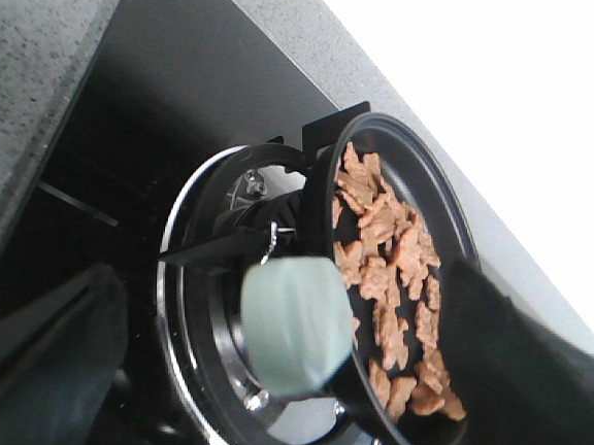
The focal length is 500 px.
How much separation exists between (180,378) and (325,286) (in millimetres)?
115

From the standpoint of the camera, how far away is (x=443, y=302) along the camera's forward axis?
108mm

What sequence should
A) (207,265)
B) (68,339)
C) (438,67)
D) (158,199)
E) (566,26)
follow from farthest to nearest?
1. (438,67)
2. (566,26)
3. (158,199)
4. (207,265)
5. (68,339)

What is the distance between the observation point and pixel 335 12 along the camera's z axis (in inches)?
17.87

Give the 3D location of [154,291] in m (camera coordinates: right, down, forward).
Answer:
(-0.064, 0.031, 0.231)

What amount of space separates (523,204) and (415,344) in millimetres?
477

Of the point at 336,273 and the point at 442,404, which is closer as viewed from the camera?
the point at 336,273

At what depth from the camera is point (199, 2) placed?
0.313 m

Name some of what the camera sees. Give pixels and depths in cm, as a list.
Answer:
- meat (384, 281): 25.0 cm
- black frying pan (421, 209): 32.0 cm

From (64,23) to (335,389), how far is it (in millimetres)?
203

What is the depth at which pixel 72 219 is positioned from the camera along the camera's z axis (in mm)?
212

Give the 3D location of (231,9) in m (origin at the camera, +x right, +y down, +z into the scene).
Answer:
(-0.044, -0.144, 0.337)

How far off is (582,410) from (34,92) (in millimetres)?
221

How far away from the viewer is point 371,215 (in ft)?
0.847

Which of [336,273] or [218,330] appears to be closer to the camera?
[336,273]

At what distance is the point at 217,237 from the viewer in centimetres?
19.8

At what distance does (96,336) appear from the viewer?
9.3 centimetres

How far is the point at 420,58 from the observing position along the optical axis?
48.2cm
